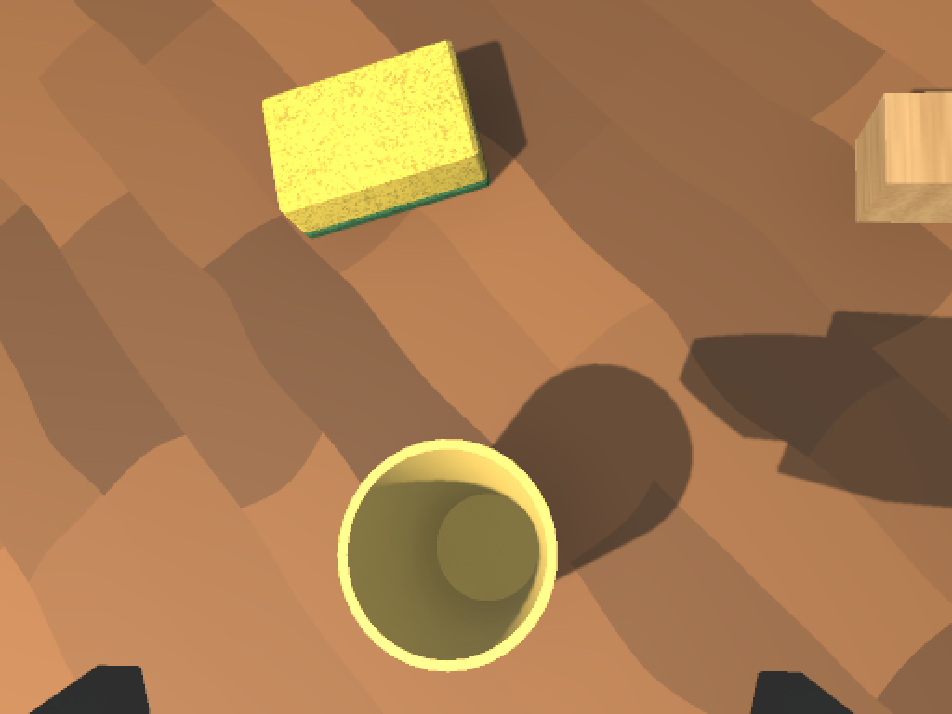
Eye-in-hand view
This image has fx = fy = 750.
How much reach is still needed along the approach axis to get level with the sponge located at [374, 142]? 9.0in
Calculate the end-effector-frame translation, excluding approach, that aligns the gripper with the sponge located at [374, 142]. left: 1.5in; up: 2.5in
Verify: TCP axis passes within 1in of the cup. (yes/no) no
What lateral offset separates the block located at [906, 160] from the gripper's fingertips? right: 6.2in
